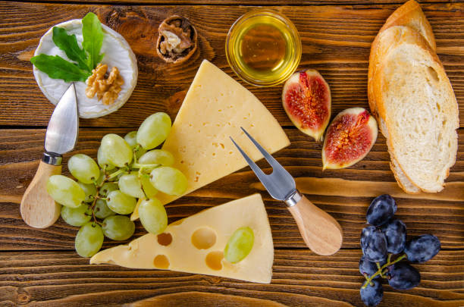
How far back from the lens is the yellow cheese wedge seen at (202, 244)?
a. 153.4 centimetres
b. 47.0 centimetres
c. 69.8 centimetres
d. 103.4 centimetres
b
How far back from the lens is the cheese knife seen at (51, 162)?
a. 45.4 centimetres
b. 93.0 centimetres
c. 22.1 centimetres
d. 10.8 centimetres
a
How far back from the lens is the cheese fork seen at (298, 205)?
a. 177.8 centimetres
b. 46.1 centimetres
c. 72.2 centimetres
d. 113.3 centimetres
b
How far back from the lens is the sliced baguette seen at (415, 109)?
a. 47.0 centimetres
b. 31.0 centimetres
a
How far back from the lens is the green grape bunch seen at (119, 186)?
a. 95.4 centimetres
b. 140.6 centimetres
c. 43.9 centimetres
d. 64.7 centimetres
c
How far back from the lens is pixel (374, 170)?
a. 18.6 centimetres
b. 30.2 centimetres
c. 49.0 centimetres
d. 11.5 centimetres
c
